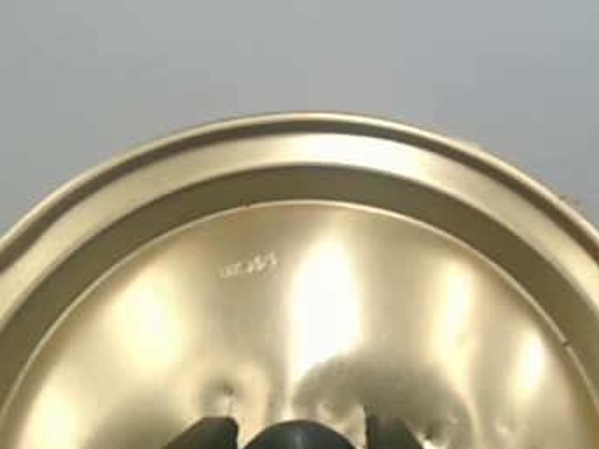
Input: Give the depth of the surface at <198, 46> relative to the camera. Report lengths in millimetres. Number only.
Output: 362
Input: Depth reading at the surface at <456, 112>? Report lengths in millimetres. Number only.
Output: 360
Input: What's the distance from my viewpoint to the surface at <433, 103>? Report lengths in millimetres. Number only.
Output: 360
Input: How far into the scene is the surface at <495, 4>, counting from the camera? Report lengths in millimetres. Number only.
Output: 361
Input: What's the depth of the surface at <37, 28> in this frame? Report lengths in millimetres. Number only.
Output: 360
